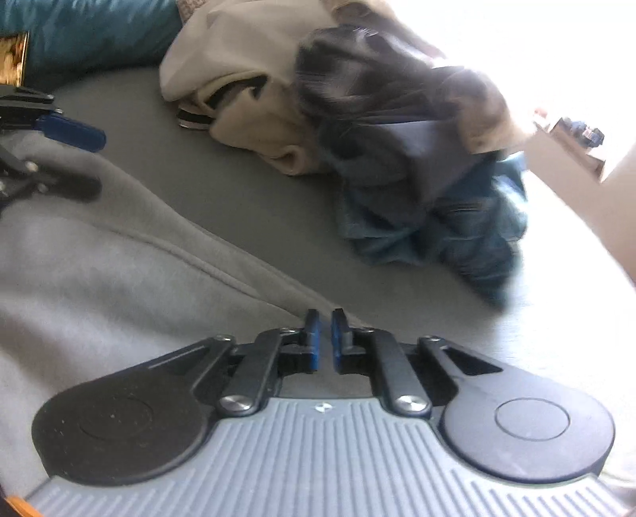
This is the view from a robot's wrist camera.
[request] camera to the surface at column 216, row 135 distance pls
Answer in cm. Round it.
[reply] about 27 centimeters
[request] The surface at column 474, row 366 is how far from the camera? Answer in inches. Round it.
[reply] about 3 inches
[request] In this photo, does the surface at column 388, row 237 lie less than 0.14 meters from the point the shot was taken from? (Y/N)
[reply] N
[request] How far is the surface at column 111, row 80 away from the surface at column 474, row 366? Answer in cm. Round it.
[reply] about 59 centimeters
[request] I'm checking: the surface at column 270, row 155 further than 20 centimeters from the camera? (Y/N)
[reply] Y
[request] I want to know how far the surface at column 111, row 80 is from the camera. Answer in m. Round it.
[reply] about 0.34 meters
